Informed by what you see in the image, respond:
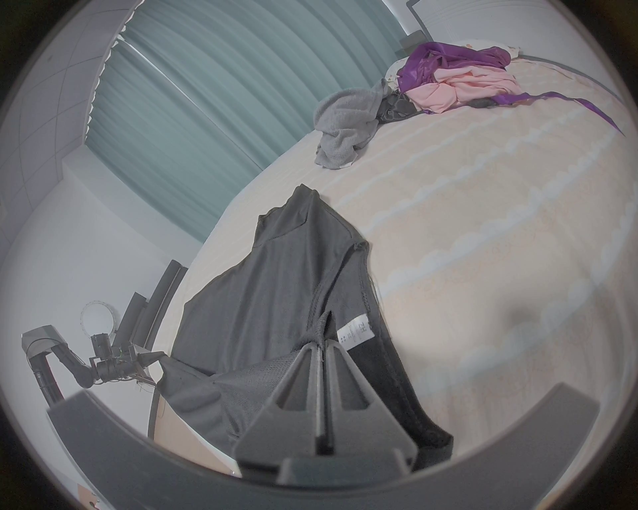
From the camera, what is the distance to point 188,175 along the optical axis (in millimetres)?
1569

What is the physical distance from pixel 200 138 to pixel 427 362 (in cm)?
209.0

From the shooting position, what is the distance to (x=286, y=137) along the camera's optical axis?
1.315 meters

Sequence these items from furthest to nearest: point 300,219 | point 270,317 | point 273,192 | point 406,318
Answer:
1. point 273,192
2. point 300,219
3. point 270,317
4. point 406,318

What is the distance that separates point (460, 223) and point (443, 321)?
0.084m

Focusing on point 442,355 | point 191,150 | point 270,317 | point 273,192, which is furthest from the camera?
point 191,150

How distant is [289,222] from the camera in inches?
11.40

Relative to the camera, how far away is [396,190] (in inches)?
7.49

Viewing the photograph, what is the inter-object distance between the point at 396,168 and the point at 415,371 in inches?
9.34

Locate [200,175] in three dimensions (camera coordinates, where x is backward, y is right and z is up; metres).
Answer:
(-1.577, -1.320, 0.890)

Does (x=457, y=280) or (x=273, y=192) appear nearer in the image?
(x=457, y=280)

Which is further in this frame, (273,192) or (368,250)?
(273,192)

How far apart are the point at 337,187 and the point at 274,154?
147.5 cm

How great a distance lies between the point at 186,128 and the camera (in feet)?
3.866

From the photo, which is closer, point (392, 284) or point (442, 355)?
point (442, 355)

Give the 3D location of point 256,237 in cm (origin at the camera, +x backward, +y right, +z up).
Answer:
(-35.3, -13.3, 3.6)

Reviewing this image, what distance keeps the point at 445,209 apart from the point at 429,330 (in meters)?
0.110

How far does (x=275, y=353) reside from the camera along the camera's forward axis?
159mm

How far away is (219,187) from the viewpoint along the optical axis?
1.702 metres

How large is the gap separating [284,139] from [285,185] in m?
1.166

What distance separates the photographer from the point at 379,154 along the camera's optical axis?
0.870 feet

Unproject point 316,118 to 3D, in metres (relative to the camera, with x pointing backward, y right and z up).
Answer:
(-0.345, -0.004, 0.326)

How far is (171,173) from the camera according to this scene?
152.7cm
